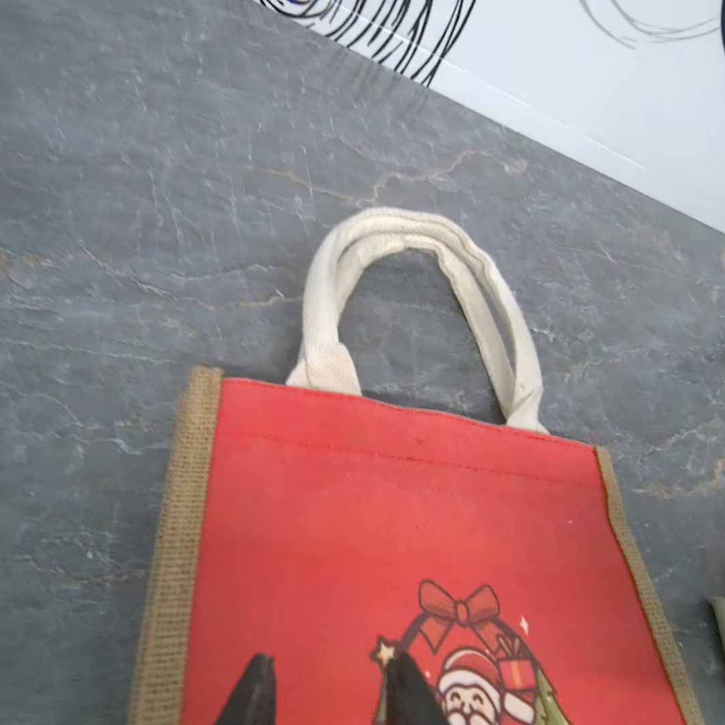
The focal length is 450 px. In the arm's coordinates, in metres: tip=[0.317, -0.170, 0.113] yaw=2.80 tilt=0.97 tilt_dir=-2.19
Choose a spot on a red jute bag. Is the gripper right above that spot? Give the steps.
Red jute bag: at (367, 529)
Going straight down, the gripper lands at: (235, 654)
Error right in the image: about 0.051 m
Error up in the image: about 0.047 m
Image right, in the arm's axes = (cos(yaw), sin(yaw)) = (cos(2.80), sin(2.80)) = (-0.942, 0.335)
Image up, in the arm's axes = (-sin(yaw), cos(yaw)) = (-0.335, -0.942)
Move = error right * image right + error up * image up = 0.051 * (-0.942, 0.335) + 0.047 * (-0.335, -0.942) = (-0.064, -0.027) m
Target = tip + move = (0.317, -0.170) + (-0.064, -0.027) = (0.253, -0.197) m
Distance to move = sqrt((-0.064)^2 + (-0.027)^2) = 0.069 m
Lined up (within 0.02 m)? 0.069 >= 0.02, so no
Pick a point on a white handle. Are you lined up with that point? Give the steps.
White handle: at (376, 232)
Going straight down, the gripper lands at: (235, 654)
Error right in the image: about 0.062 m
Error up in the image: about 0.216 m
Image right, in the arm's axes = (cos(yaw), sin(yaw)) = (cos(2.80), sin(2.80)) = (-0.942, 0.335)
Image up, in the arm's axes = (-sin(yaw), cos(yaw)) = (-0.335, -0.942)
Move = error right * image right + error up * image up = 0.062 * (-0.942, 0.335) + 0.216 * (-0.335, -0.942) = (-0.131, -0.183) m
Target = tip + move = (0.317, -0.170) + (-0.131, -0.183) = (0.186, -0.353) m
Distance to move = sqrt((-0.131)^2 + (-0.183)^2) = 0.225 m
Lined up (within 0.02 m)? 0.225 >= 0.02, so no
